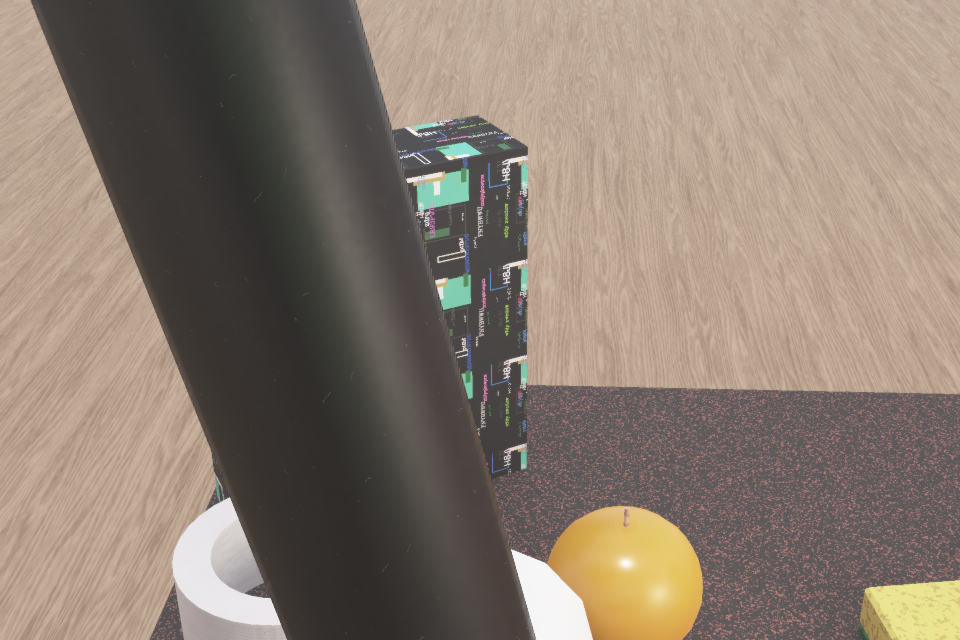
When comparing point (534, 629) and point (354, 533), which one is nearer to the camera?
point (354, 533)

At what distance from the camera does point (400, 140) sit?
66.9 centimetres

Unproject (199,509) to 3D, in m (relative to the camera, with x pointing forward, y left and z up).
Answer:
(1.748, 0.396, -0.267)

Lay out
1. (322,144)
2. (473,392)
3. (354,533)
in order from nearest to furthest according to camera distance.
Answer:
(322,144)
(354,533)
(473,392)

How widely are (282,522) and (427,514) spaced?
0.038 metres

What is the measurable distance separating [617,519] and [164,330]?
32.3 cm

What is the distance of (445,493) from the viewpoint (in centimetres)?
33.3

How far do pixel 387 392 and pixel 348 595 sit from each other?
0.061 meters

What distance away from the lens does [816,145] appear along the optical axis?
302.5 centimetres

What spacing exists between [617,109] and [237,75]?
309.0 cm

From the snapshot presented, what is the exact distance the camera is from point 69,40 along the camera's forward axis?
27.4cm

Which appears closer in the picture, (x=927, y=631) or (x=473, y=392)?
(x=927, y=631)

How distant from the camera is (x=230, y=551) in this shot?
638 mm

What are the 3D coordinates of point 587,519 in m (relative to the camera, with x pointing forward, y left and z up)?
(0.603, -0.052, -0.097)

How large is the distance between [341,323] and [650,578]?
0.317m

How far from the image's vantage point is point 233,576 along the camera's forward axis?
2.118 feet

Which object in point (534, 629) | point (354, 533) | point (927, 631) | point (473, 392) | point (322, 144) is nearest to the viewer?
point (322, 144)

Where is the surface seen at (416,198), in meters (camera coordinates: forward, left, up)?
(0.641, 0.033, 0.063)

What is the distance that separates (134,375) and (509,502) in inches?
58.38

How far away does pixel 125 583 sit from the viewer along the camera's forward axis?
5.276ft

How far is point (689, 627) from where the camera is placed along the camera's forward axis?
1.939 ft

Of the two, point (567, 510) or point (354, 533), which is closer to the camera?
point (354, 533)

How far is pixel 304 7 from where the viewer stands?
0.275 metres
